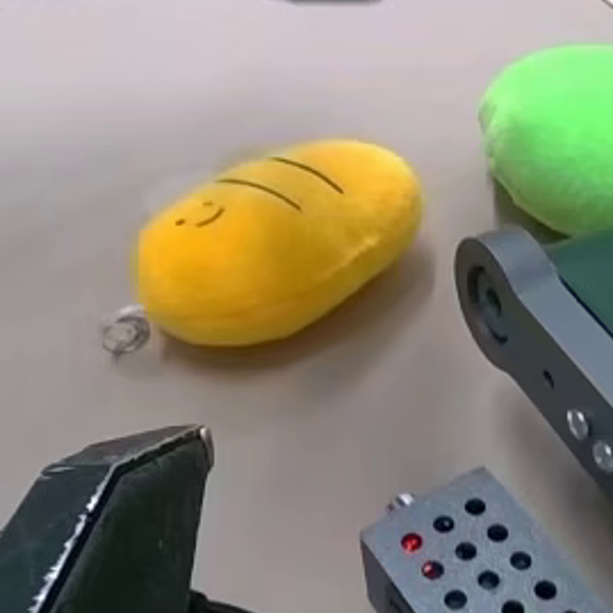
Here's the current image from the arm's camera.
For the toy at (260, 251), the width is six centimetres.
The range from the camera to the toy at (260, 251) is twenty-nine centimetres.
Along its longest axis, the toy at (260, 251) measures eleven centimetres.
